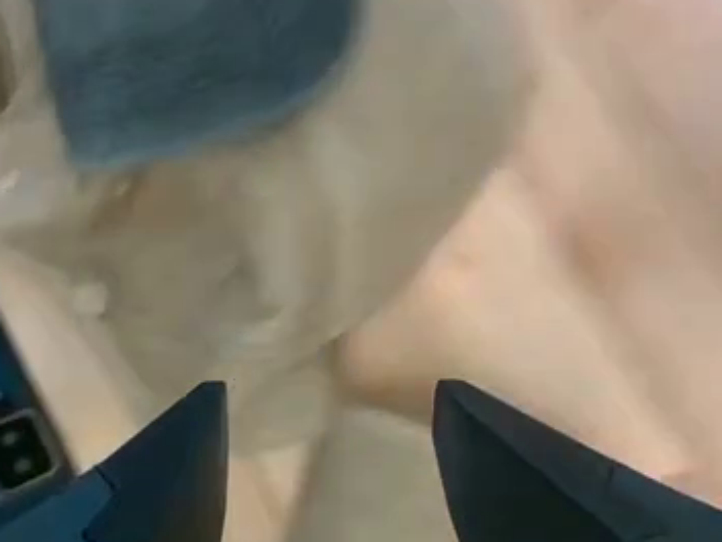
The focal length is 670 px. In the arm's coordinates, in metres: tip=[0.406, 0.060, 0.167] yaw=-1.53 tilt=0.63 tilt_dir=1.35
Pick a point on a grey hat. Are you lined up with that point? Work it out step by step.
Grey hat: pixel (199, 27)
Spot straight below the gripper: (577, 281)
Gap right in the image ≈ -0.107 m
Gap up in the image ≈ 0.086 m
Image right, in the arm's axes = (cos(yaw), sin(yaw)) = (cos(-1.53), sin(-1.53)) = (0.041, -0.999)
Image up, in the arm's axes = (-sin(yaw), cos(yaw)) = (0.999, 0.041)
Move = gap right × image right + gap up × image up = -0.107 × (0.041, -0.999) + 0.086 × (0.999, 0.041) = (0.082, 0.110) m
New position = tip + move = (0.406, 0.060) + (0.082, 0.110) = (0.488, 0.170) m
Length of the move = √(0.082² + 0.110²) = 0.137 m
Lined up (within 0.02 m)? 0.137 ≥ 0.02, so no
